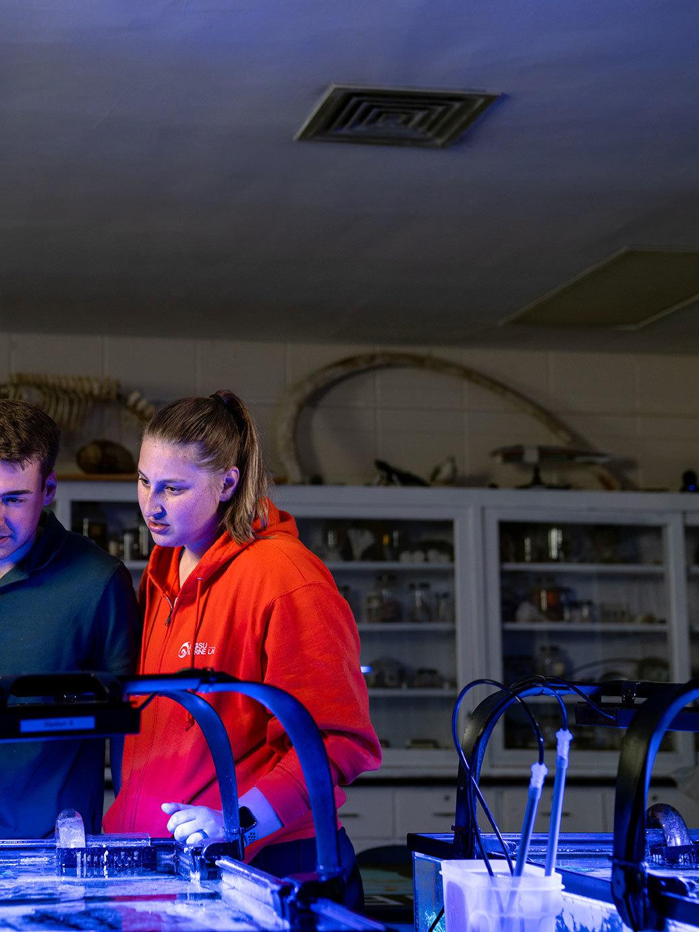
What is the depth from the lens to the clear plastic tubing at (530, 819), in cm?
132.5
